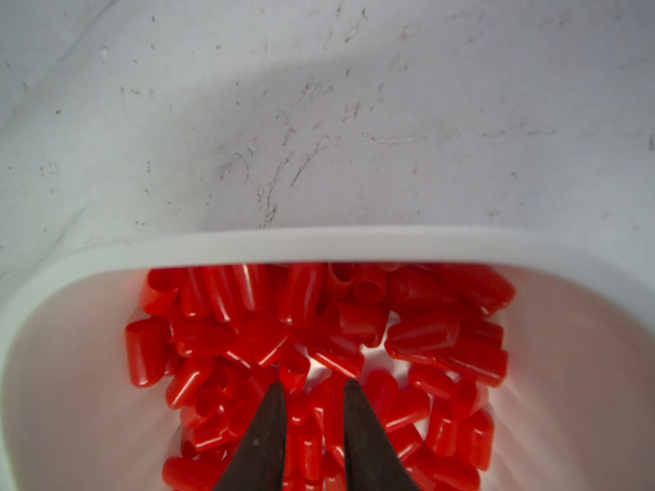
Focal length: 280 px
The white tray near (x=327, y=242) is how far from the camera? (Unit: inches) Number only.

2.0

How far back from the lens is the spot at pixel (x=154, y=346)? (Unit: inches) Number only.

4.0

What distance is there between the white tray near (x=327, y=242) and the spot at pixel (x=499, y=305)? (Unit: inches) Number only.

2.8

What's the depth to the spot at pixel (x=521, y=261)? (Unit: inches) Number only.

1.9

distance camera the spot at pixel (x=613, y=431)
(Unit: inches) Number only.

2.8

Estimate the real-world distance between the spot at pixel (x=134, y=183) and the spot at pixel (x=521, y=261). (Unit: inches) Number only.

5.6

